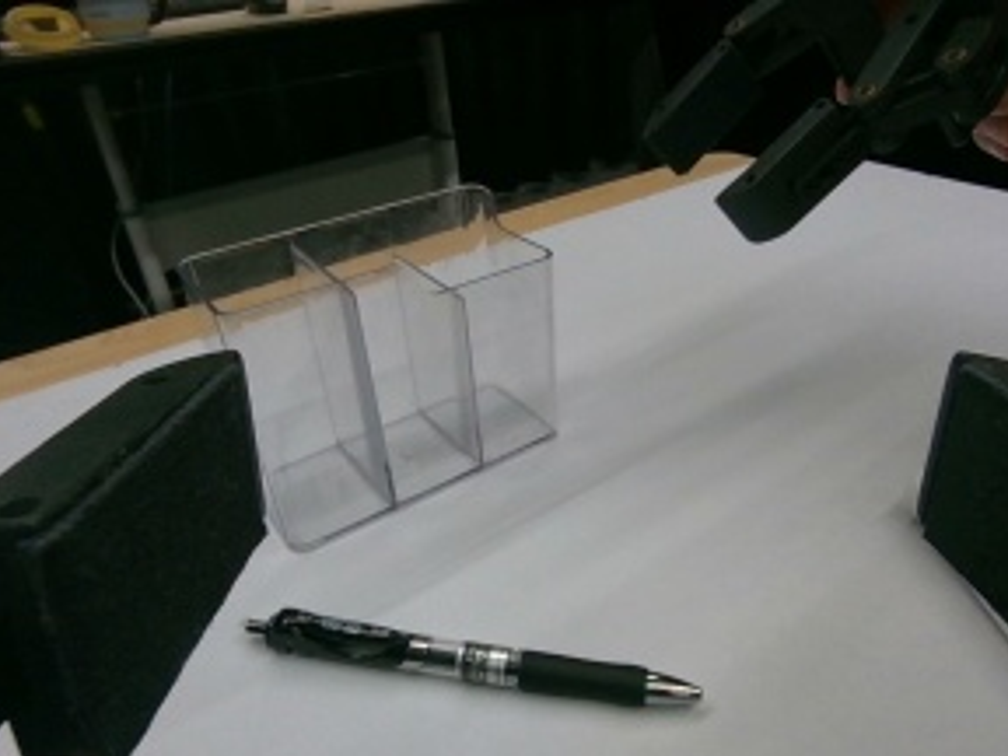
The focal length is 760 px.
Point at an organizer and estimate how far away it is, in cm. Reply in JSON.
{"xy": [383, 306], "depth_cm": 26.9}
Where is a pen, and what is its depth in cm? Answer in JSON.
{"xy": [306, 635], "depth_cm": 24.6}
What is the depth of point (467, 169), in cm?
259.4
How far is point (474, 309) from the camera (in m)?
0.287
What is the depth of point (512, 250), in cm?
31.8
